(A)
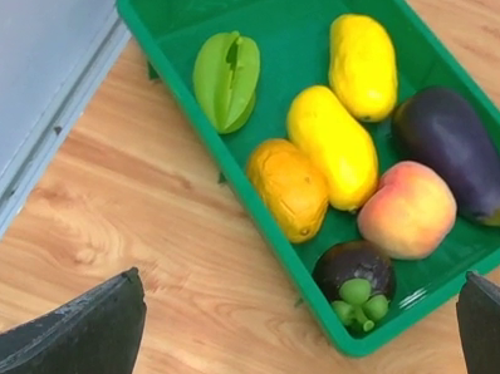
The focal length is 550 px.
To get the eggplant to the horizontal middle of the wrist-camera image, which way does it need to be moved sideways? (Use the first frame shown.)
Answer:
left
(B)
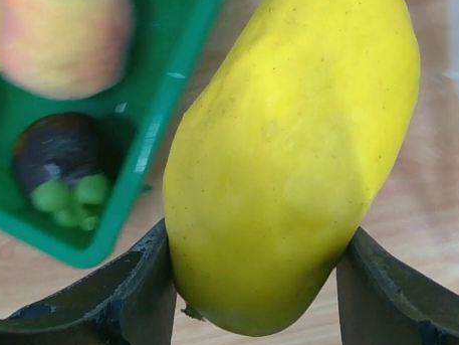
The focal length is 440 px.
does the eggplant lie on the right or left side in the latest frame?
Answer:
left
